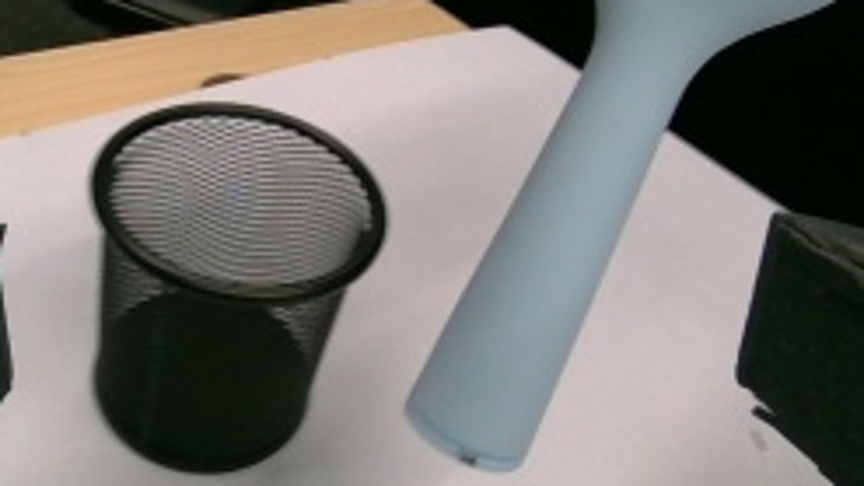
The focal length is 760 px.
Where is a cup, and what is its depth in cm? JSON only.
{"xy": [239, 211], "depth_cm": 27.8}
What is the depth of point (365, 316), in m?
0.341
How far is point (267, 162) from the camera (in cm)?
27.0
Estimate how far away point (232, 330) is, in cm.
21.7
